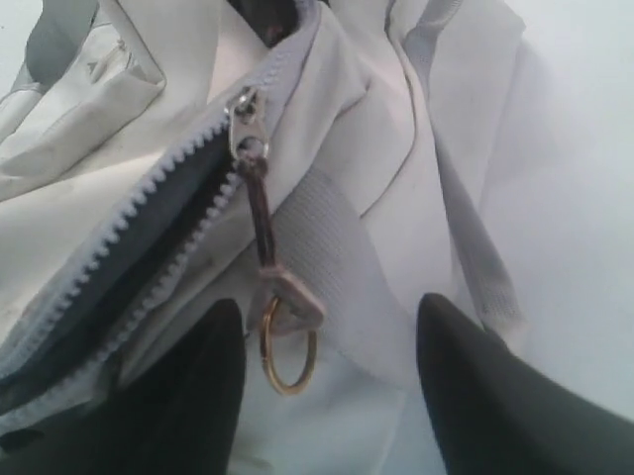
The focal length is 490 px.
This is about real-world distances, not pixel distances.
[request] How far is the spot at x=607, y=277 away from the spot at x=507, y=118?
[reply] 113 mm
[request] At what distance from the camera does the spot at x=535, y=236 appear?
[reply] 247 mm
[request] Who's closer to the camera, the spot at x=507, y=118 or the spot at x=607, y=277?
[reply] the spot at x=607, y=277
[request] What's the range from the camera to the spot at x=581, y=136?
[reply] 279 mm
